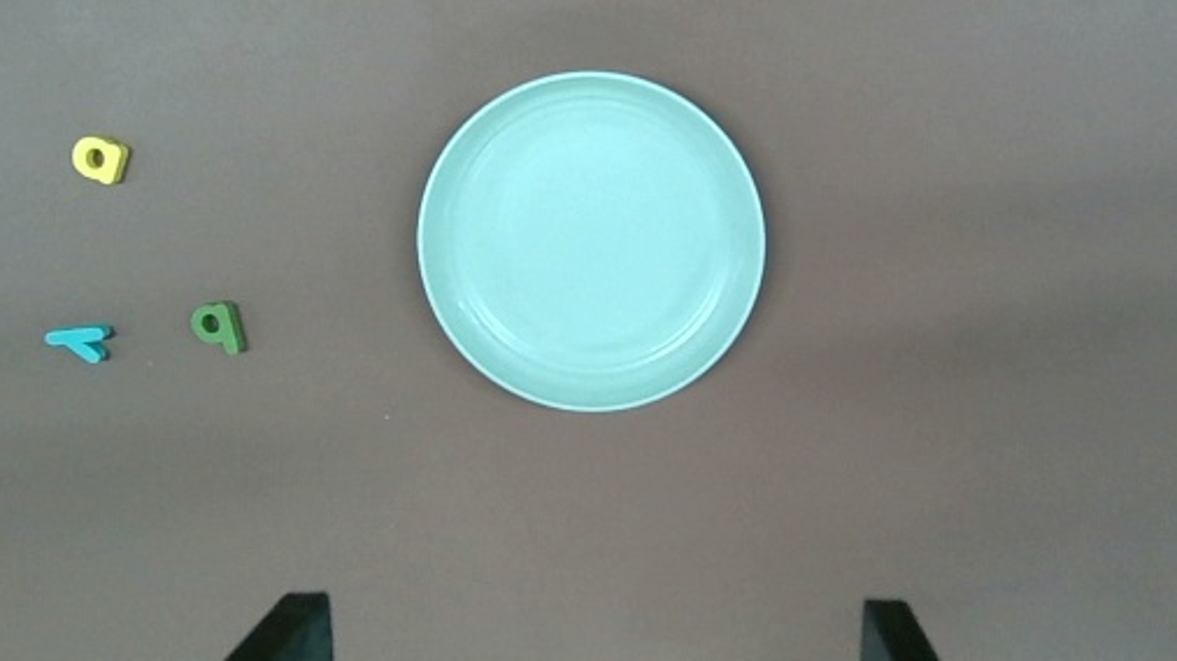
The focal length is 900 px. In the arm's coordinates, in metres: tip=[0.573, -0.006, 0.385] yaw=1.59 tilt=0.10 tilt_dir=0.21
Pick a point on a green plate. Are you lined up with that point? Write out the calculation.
Green plate: pixel (594, 243)
Where the gripper would land: (625, 253)
Error right in the picture: about -0.019 m
Error up in the picture: about 0.006 m
Picture right, in the arm's axes = (cos(yaw), sin(yaw)) = (cos(1.59), sin(1.59)) = (-0.019, 1.000)
Picture up, in the arm's axes = (-sin(yaw), cos(yaw)) = (-1.000, -0.019)
Move = error right * picture right + error up * picture up = -0.019 * (-0.019, 1.000) + 0.006 * (-1.000, -0.019) = (-0.006, -0.019) m
Goal = tip + move = (0.573, -0.006) + (-0.006, -0.019) = (0.567, -0.025) m
Distance to move = sqrt((-0.006)^2 + (-0.019)^2) = 0.01992 m
Lined up (within 0.02 m)? 0.01992 < 0.02, so yes
